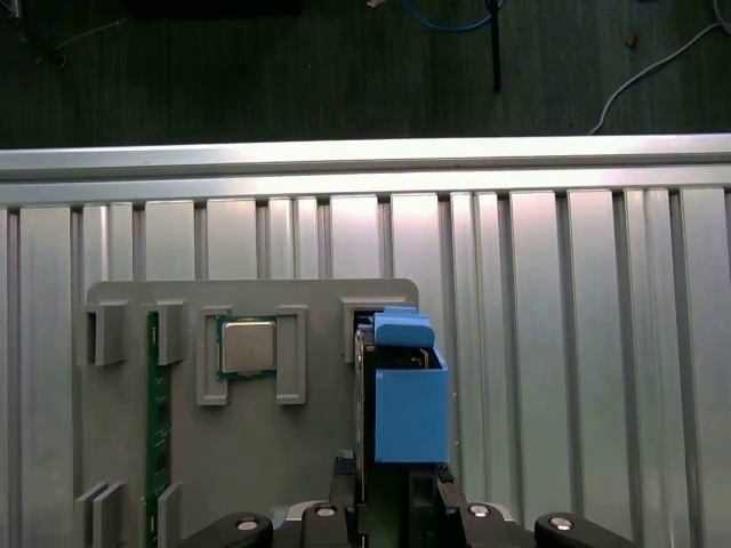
Question: Please determine how far apart pixel (7, 139) and pixel (452, 305) are. Give it in centimeters. A rough figure will do. Leave out the unit.
Answer: 128

Question: Can you tell how far pixel (476, 308) is from the camera in centimeters? A rough figure will do. Leave out the unit.
Answer: 29

Question: What is the distance between the camera and pixel (254, 256) in centimeters? A rough figure will do. Leave out the unit.
Answer: 29

Question: Say the depth of pixel (119, 387). Give it in centimeters. A rough figure will do. Leave out the unit.
Answer: 27

Question: farther from camera: pixel (190, 292) than pixel (7, 139)? (yes/no)
Answer: no

